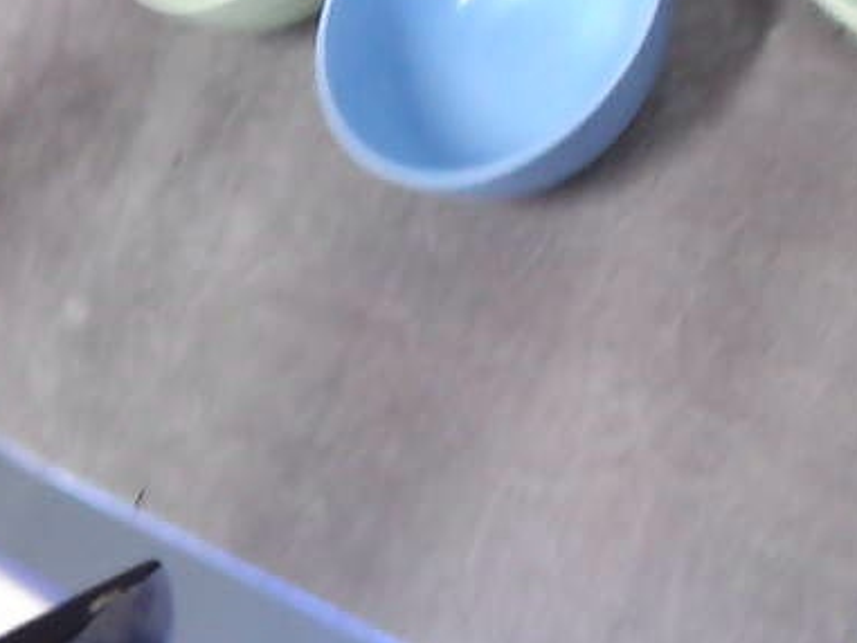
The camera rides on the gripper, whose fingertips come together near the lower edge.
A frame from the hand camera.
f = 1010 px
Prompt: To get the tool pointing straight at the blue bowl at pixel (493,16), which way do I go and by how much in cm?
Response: 1.4 to the left, 6.5 up

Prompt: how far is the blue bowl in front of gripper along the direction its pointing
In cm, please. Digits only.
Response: 33.7

